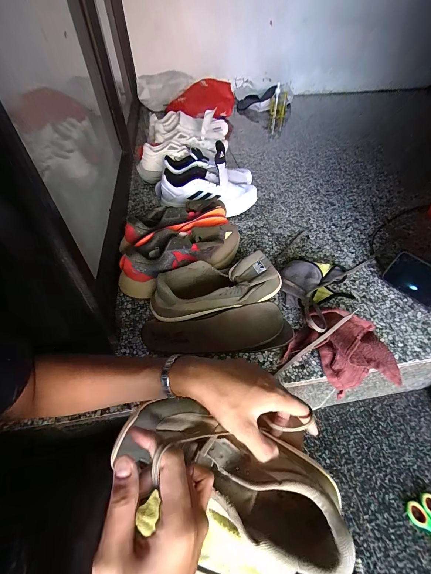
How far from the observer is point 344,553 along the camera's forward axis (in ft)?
0.799

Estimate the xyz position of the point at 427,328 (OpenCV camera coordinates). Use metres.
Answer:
(0.433, 0.085, 0.523)

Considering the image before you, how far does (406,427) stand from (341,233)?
50.0 centimetres

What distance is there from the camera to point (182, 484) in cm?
19.8

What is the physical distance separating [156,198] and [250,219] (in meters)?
0.324

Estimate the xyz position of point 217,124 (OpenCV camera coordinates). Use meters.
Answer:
(0.007, -0.731, 1.151)

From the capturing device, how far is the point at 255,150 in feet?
3.800

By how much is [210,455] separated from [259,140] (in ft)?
4.290

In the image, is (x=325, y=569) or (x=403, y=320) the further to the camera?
(x=403, y=320)

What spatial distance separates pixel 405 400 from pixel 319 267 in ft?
1.213

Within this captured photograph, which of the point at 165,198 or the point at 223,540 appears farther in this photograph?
the point at 165,198

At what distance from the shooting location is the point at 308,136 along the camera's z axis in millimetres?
1228

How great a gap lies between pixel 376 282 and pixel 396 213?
1.116ft

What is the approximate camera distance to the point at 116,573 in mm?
173

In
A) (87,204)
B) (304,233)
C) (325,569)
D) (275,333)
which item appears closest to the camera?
(325,569)

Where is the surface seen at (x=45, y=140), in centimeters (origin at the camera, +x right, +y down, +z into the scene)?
(-61.9, -53.3, 93.3)

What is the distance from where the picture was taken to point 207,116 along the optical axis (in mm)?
967

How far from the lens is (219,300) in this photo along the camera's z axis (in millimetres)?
500

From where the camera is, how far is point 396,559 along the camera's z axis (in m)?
0.430

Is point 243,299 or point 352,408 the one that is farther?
point 352,408

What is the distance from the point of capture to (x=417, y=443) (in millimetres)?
540

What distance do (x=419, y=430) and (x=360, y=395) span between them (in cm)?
13.6

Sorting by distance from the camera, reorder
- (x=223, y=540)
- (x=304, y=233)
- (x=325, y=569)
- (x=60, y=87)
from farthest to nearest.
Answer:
(x=60, y=87) → (x=304, y=233) → (x=223, y=540) → (x=325, y=569)
